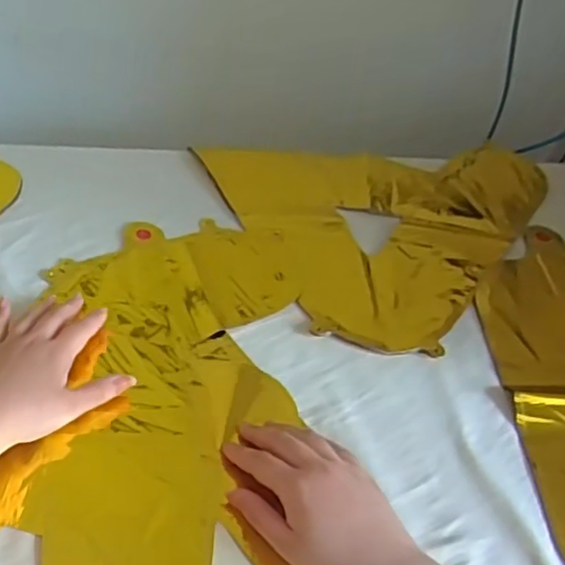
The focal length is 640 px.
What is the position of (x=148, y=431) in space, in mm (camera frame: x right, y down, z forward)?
(-108, 120, 499)

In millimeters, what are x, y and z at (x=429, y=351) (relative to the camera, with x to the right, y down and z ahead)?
(127, 68, 612)

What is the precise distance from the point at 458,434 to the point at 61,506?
330mm

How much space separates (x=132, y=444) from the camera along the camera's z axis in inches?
19.24

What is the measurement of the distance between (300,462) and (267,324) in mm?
173

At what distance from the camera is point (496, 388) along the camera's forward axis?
59.7cm

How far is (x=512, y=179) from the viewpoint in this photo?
854 mm

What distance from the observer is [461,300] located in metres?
0.672

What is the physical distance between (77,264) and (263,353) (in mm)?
200

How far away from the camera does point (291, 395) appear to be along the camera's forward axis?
55.2 centimetres

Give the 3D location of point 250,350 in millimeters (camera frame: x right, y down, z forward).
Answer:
(-31, 64, 582)

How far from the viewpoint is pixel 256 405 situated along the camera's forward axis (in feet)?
1.768

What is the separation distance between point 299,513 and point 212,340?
0.198 m

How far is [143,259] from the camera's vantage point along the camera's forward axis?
0.639 meters

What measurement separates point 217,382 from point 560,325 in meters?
0.338

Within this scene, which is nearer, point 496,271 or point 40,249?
point 40,249

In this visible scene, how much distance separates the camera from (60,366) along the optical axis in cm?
48.7

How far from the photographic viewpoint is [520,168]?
85.7 cm

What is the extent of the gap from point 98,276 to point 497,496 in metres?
0.395
